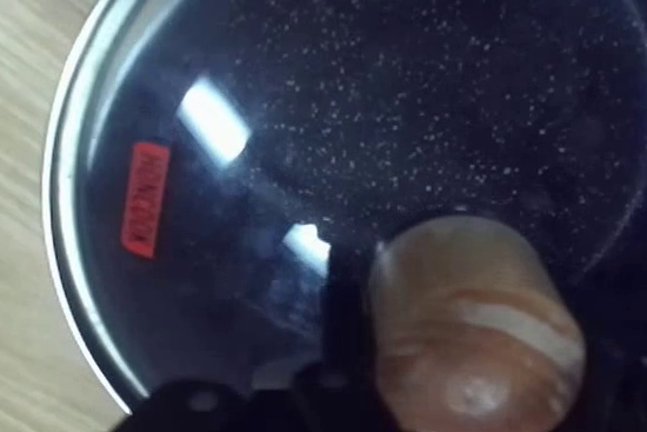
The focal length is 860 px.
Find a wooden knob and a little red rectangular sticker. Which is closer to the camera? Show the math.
Wooden knob: pixel (473, 325), depth ≈ 14.2 cm
Little red rectangular sticker: pixel (148, 154), depth ≈ 17.9 cm
Comparison: 14.2 < 17.9
Closer to the camera: wooden knob
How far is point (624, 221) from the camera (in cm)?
18.6
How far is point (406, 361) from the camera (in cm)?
14.4
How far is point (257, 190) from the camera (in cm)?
18.2
